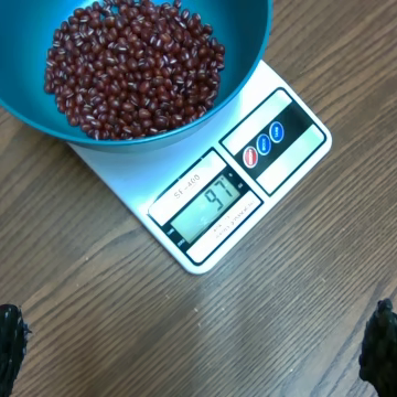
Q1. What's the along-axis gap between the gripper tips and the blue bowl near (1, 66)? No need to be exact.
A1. 144 mm

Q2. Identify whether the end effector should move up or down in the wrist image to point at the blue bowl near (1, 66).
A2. up

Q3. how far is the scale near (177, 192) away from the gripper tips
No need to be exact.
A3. 165 mm

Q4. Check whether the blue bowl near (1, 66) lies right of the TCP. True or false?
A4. false

